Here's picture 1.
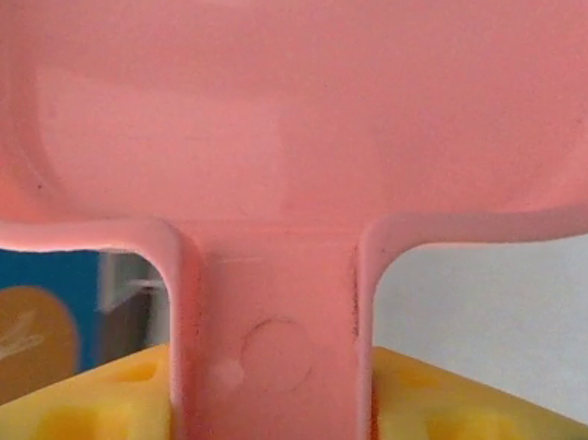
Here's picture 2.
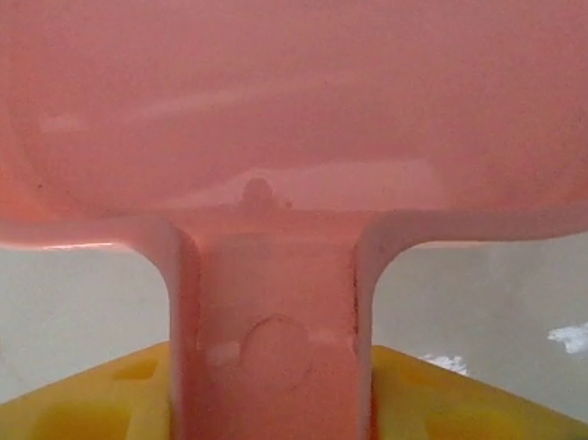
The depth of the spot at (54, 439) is 75 millimeters.
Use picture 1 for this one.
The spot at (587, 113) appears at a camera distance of 107 millimeters.
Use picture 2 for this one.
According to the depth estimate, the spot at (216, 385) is 75 millimeters from the camera.
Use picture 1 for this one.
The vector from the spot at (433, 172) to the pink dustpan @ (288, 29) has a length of 41 millimeters.
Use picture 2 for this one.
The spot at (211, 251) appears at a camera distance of 75 millimeters.
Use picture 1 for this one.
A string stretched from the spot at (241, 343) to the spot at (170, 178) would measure 47 millimeters.
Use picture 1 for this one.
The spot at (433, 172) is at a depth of 111 millimeters.
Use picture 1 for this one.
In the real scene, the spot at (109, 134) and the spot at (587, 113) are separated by 90 millimeters, point to point.
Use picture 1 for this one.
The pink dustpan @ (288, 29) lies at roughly 117 millimeters from the camera.
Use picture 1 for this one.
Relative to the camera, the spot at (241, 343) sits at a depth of 76 millimeters.
